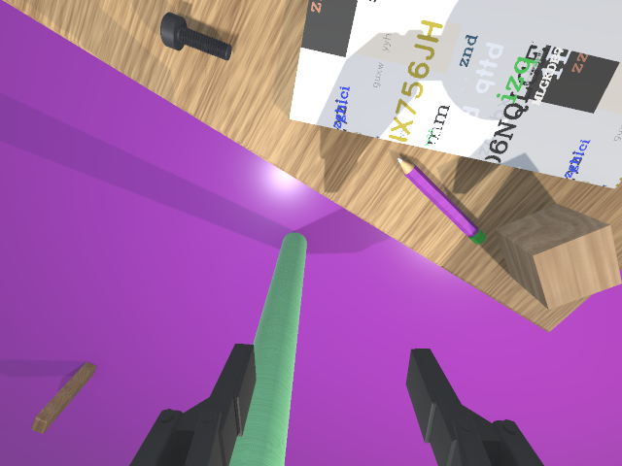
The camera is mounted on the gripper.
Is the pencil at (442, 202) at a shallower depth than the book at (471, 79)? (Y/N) N
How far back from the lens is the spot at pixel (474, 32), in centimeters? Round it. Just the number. 19
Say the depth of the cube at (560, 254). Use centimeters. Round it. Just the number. 20
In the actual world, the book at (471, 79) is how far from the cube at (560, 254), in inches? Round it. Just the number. 5
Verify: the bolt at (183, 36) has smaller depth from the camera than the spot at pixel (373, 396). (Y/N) Y
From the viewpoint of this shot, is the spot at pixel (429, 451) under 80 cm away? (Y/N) N
